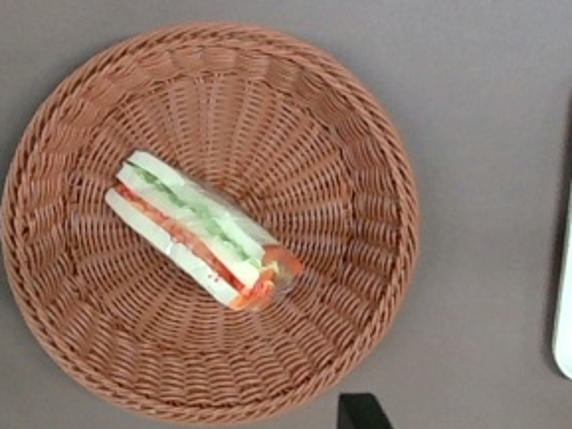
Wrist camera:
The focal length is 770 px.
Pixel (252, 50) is 5 centimetres above the table.
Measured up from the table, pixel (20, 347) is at 0 centimetres.
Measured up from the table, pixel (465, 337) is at 0 centimetres.
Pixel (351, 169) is 2 centimetres above the table.
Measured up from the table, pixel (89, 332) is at 3 centimetres.
